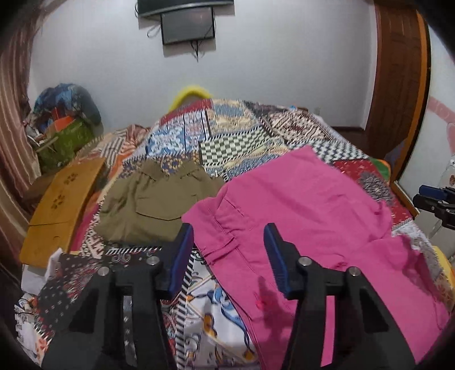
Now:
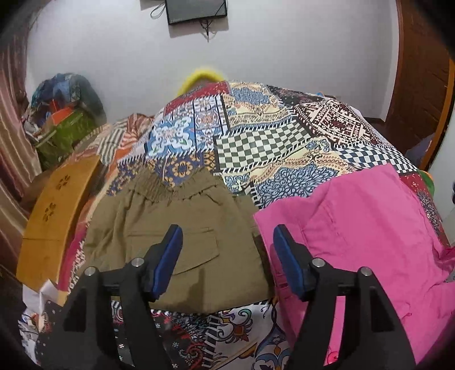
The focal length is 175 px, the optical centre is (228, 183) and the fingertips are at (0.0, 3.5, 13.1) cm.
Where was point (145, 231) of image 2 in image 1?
[150, 196]
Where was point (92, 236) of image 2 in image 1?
[107, 205]
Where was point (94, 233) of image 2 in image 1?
[109, 202]
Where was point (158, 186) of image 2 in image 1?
[158, 171]
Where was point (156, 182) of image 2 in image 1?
[157, 168]
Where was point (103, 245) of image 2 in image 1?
[117, 208]
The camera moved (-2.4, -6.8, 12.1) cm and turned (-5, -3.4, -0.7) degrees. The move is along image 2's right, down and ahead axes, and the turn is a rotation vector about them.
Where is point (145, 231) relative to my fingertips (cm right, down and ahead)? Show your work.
Same point in image 1: (150, 196)
Lens distortion: too large to triangulate
Depth by eye ≈ 20.7 cm
Right of the camera ≈ -10.9 cm
Down from the camera ≈ 6.3 cm
Offset = (right, down, depth) - fingertips = (-10.9, 6.3, 20.7) - (0.0, 3.5, 13.1) = (-10.9, 2.8, 7.6) cm
Would closing now pinch that exact spot? no
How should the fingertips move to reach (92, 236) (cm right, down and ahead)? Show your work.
Same point in image 1: (107, 205)
Lens distortion: too large to triangulate
Depth by eye ≈ 20.7 cm
Right of the camera ≈ -21.6 cm
Down from the camera ≈ 8.4 cm
Offset = (right, down, depth) - fingertips = (-21.6, 8.4, 20.7) - (0.0, 3.5, 13.1) = (-21.6, 4.9, 7.6) cm
Would closing now pinch that exact spot? no
